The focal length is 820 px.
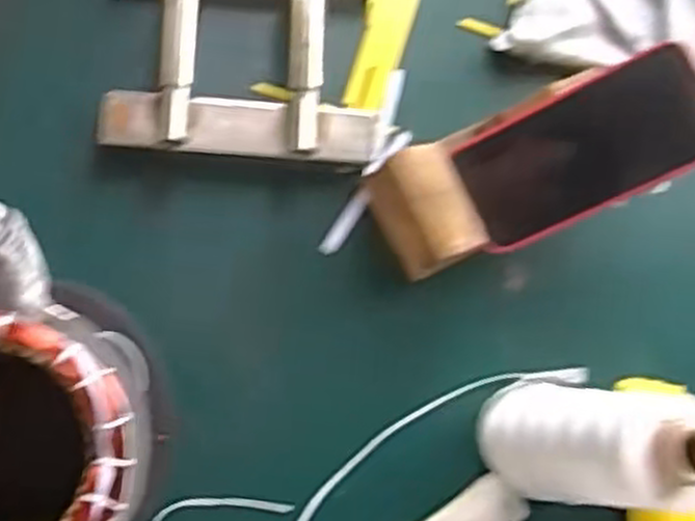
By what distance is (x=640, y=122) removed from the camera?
22.56 inches

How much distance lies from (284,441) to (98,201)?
0.695 ft

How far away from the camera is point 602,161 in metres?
0.581

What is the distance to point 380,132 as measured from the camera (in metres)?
0.613

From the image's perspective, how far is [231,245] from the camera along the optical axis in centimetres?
59.2

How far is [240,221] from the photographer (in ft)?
1.955

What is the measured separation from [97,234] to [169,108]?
0.104m

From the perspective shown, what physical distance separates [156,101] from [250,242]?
0.122 meters

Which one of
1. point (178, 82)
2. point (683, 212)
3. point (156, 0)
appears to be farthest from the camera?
point (683, 212)

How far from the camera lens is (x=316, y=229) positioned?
603mm

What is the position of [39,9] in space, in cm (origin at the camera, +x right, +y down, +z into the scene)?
(-23.0, -18.9, 58.5)

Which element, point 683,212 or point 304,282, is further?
point 683,212

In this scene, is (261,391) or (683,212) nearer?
(261,391)

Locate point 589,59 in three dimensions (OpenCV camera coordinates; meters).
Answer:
(0.179, -0.153, 0.662)

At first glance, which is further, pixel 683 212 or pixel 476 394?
pixel 683 212

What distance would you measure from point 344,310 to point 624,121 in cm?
22.2

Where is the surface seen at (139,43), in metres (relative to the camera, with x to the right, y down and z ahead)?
(-0.155, -0.163, 0.595)

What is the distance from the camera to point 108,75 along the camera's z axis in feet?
1.911

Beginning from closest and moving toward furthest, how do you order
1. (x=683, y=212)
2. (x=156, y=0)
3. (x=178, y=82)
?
(x=178, y=82) < (x=156, y=0) < (x=683, y=212)

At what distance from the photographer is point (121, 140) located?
551mm

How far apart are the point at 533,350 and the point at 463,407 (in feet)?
0.217

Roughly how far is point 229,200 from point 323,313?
10.6cm

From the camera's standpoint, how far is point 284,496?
0.559 m
